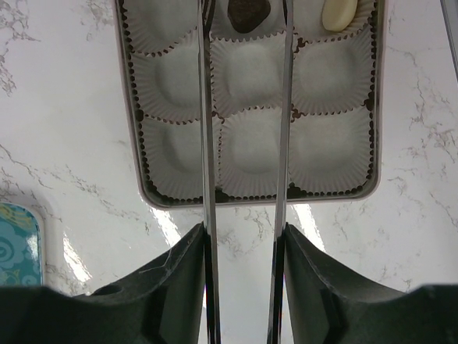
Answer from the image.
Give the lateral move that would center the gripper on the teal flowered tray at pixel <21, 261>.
Left 8.9 inches.

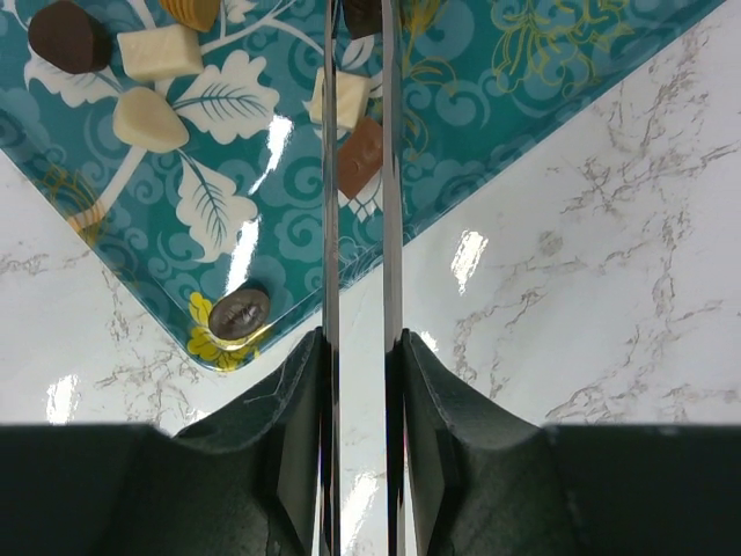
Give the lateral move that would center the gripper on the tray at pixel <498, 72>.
Right 2.5 inches.

